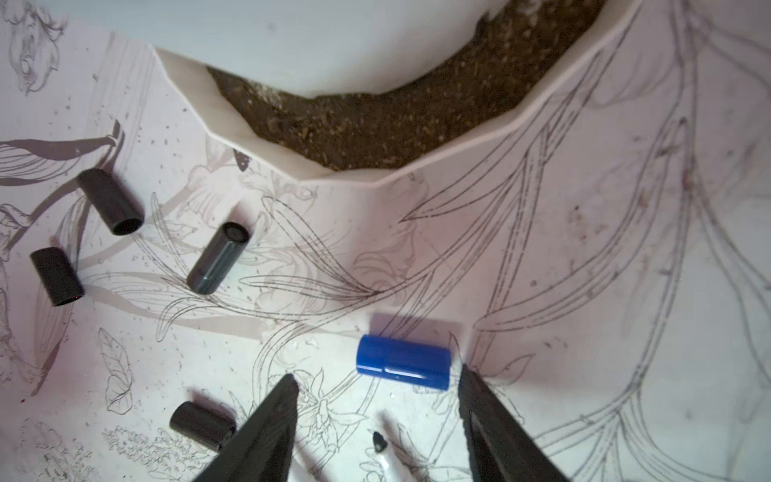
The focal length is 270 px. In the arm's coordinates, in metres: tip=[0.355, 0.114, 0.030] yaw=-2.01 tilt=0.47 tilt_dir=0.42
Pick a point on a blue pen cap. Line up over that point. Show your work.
Blue pen cap: at (404, 366)
Where the gripper would land: (382, 375)
Offset right in the picture ≈ 0.008 m
Offset up in the picture ≈ 0.004 m
Picture right, in the arm's axes = (cos(yaw), sin(yaw)) = (cos(-2.01), sin(-2.01)) = (-0.425, -0.905)
Picture up, in the arm's axes = (-sin(yaw), cos(yaw)) = (0.905, -0.425)
Move = offset right × picture right + offset up × picture up = 0.008 × (-0.425, -0.905) + 0.004 × (0.905, -0.425) = (0.000, -0.009) m
New position = tip + move = (0.355, 0.114) + (0.000, -0.009) = (0.355, 0.105) m
Distance to move = √(0.000² + (-0.009)²) = 0.009 m
Already lined up (within 0.02 m)? 0.009 < 0.02, so yes
